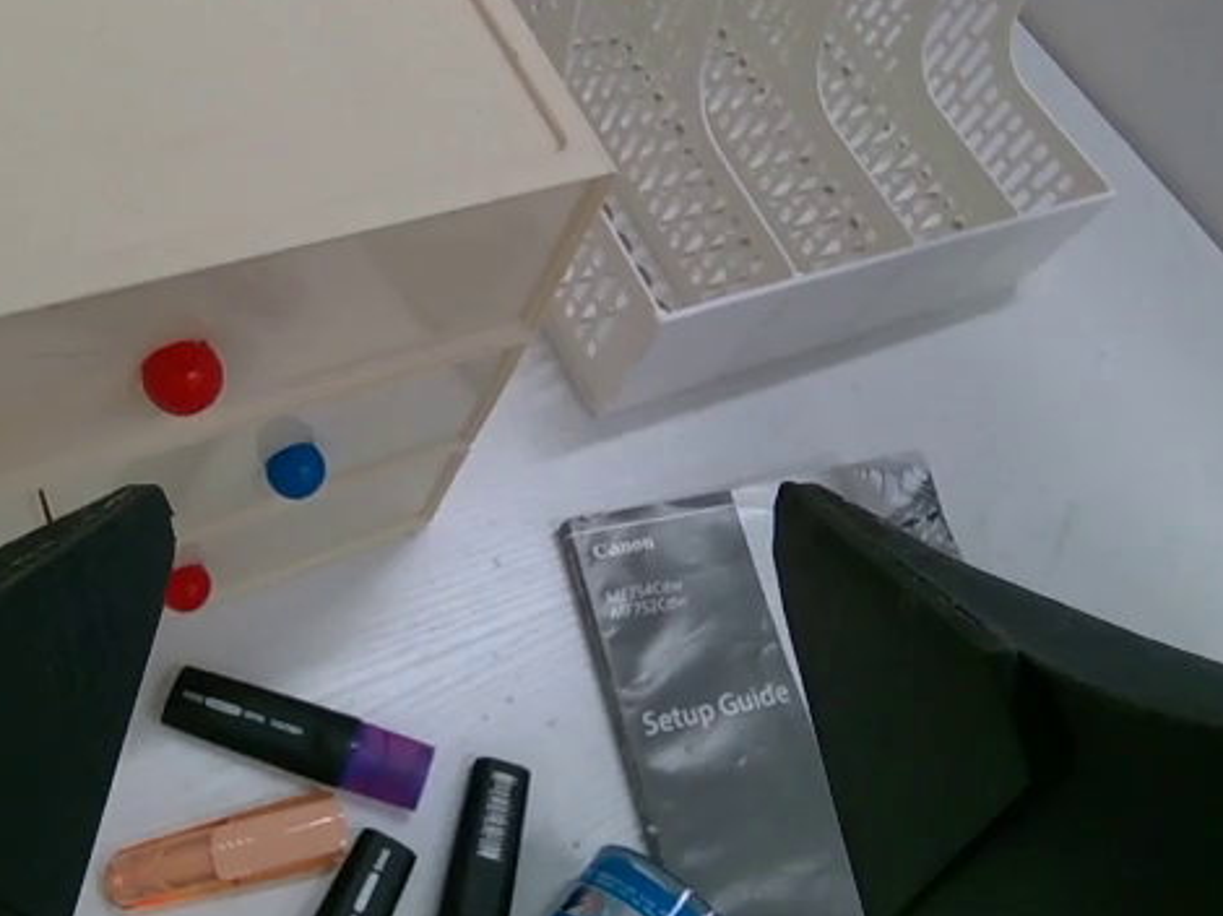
<question>In which horizontal direction must the red knob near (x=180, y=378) be translated to be centred in the frame?</question>
<answer>right</answer>
<question>Is the width of the red knob too great for fingers that open to 30 millimetres?</question>
<answer>no</answer>
